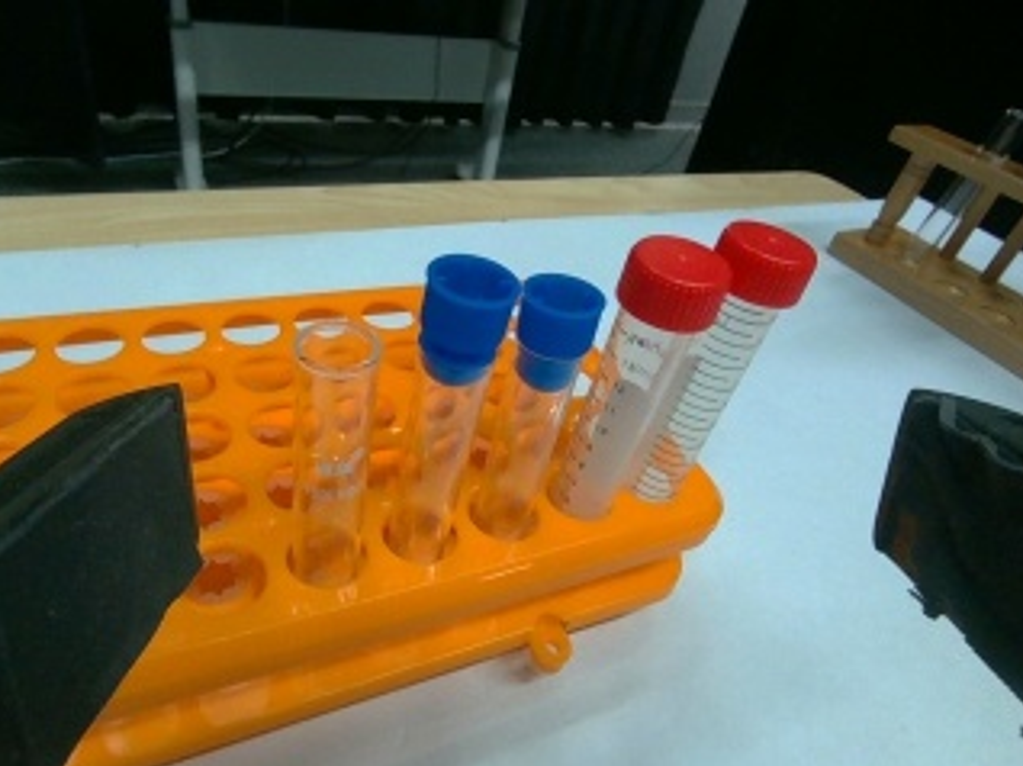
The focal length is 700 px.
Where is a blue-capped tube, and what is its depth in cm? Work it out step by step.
Position in the image: (561, 300)
Edges: (503, 399), (563, 414)
Apparent size = sqrt((563 - 503)^2 + (414 - 399)^2) = 62 px
True size: about 1.3 cm
Depth = focal length * true size / apparent size = 700 * 1.3 / 62 = 14.7 cm
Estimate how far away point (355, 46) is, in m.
1.597
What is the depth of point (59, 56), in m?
1.331
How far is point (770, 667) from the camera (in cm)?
21.0
